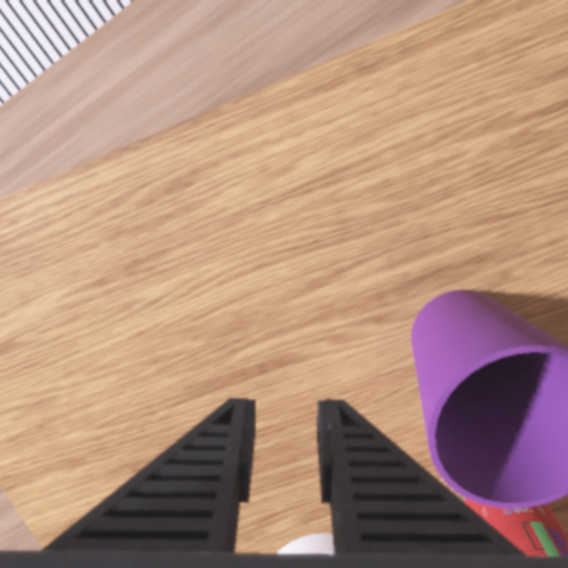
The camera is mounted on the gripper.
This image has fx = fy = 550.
<question>Does the end effector need a leftward or rightward shift to align with the cup near (508, 404)?
A: left B: right</question>
<answer>B</answer>
<question>How far forward, along the gripper's axis, is the cup near (508, 404) from the tips of the jaws?
A: 144mm B: 247mm</question>
<answer>A</answer>
<question>You're trying to reach pixel (139, 414). Move left or right?
A: left B: right</question>
<answer>A</answer>
<question>How much distance separates the camera from pixel (139, 414)?
A: 351mm B: 199mm C: 619mm</question>
<answer>A</answer>
